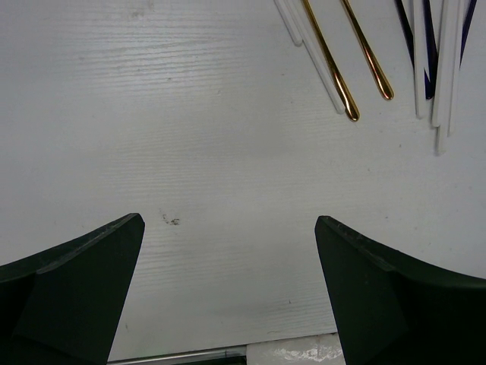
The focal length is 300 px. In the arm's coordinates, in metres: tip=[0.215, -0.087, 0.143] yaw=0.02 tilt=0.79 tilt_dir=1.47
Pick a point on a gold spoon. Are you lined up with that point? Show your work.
Gold spoon: pixel (351, 109)
Where the gripper would land if lowered vertically: (216, 190)
Offset right in the image: about 0.129 m
Offset up in the image: about 0.076 m
Image right, in the arm's axes = (cos(yaw), sin(yaw)) = (cos(0.02), sin(0.02)) = (1.000, 0.020)
Image up, in the arm's axes = (-sin(yaw), cos(yaw)) = (-0.020, 1.000)
Move = offset right * image right + offset up * image up = 0.129 * (1.000, 0.020) + 0.076 * (-0.020, 1.000) = (0.127, 0.079) m
Target = tip + move = (0.215, -0.087) + (0.127, 0.079) = (0.342, -0.008) m
Length of the move = sqrt(0.127^2 + 0.079^2) = 0.150 m
Lined up (within 0.02 m)? 0.150 >= 0.02, so no
